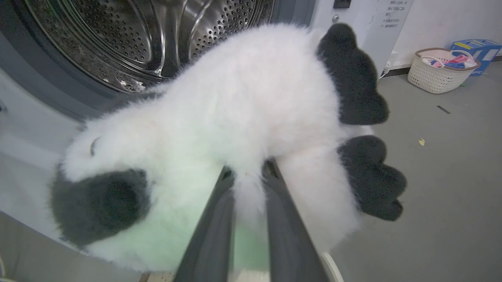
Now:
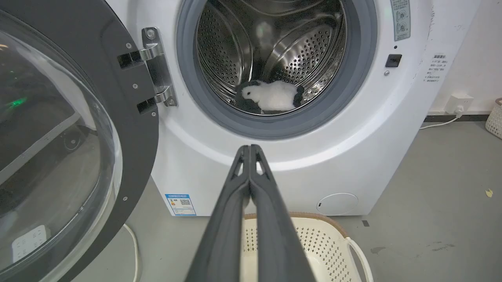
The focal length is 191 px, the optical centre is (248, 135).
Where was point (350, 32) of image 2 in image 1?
out of view
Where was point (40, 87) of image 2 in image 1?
out of view
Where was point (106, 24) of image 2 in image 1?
out of view
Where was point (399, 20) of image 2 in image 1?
out of view
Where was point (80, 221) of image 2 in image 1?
out of view
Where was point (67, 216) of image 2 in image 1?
out of view
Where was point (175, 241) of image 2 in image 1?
out of view
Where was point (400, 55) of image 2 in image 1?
out of view
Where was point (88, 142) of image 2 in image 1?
out of view
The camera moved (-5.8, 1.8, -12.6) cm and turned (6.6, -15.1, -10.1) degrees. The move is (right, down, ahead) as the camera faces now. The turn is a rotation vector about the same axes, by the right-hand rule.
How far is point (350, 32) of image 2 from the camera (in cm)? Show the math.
Same point in image 1: out of view, so can't triangulate
Depth ≈ 31.6 cm
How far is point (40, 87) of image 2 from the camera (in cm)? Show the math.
Same point in image 1: out of view, so can't triangulate
Depth ≈ 20.5 cm
